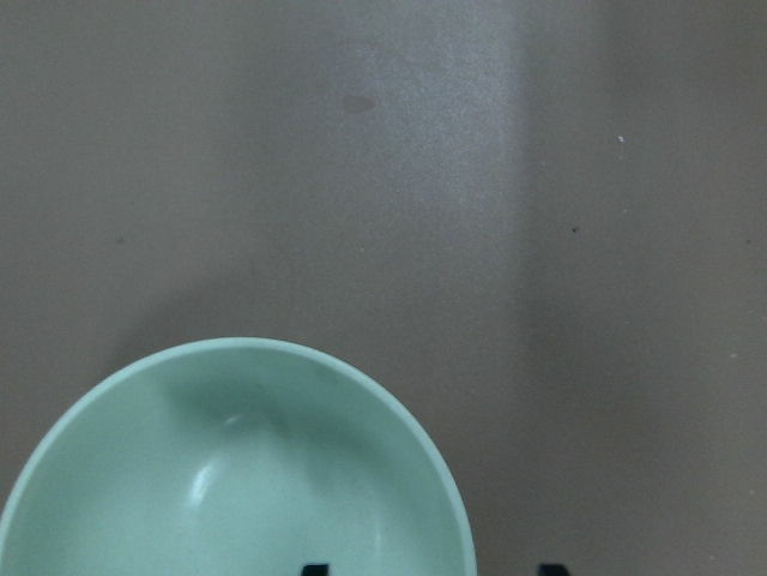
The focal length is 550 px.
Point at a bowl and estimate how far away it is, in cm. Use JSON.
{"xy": [228, 456], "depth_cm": 20.7}
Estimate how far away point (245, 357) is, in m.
0.171
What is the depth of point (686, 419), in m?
0.213
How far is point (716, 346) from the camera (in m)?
0.217
